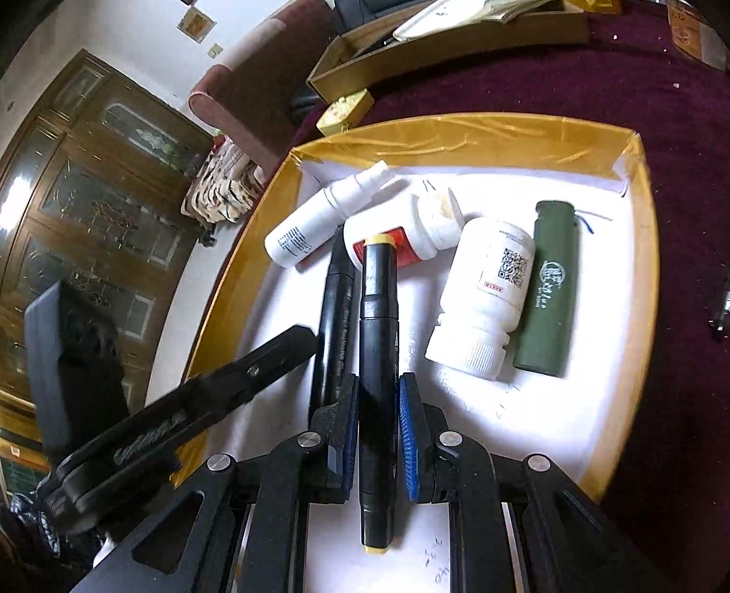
Operator: closer to camera: the green tube located at [548, 286] or the yellow-rimmed white tray located at [467, 138]?
Robot: green tube
Operator: Tell me how far it is between the red label located at [405, 248] and the white spray bottle located at [319, 219]. (in centimeters) Leave out the unit.
Robot: 7.2
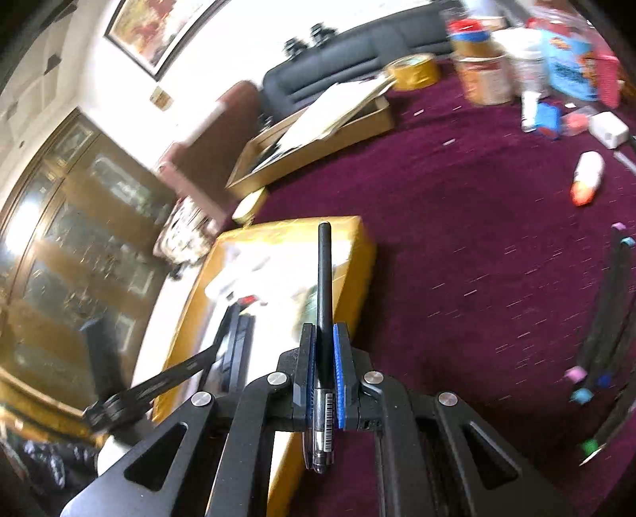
Operator: closer to camera: the surface at [180, 271] or the open cardboard box located at [318, 146]?
Robot: open cardboard box located at [318, 146]
Operator: Tell me how far it is between the slim black pen located at [324, 287] and the surface at [445, 235]. (in centimeters) Leave out the unit.
Robot: 14.3
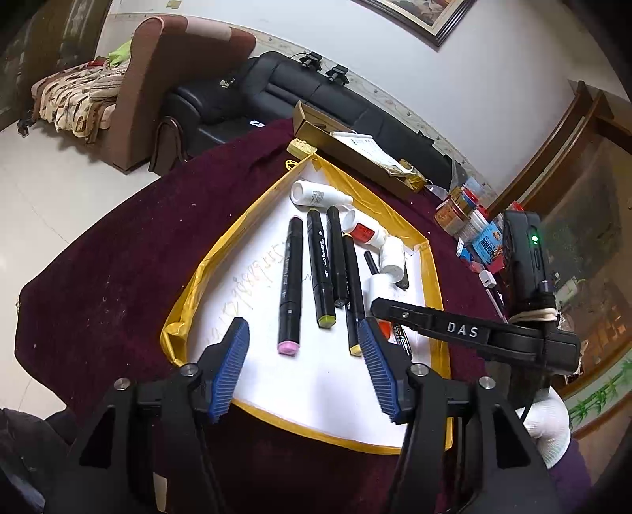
Operator: closer to camera: the cardboard box located at [356, 154] or the maroon tablecloth located at [119, 245]?
Robot: maroon tablecloth
Operator: Tell me how far it is between the surface at [370, 435] and the surface at [343, 181]. (in centimeters) Leave out the unit.
Robot: 31.6
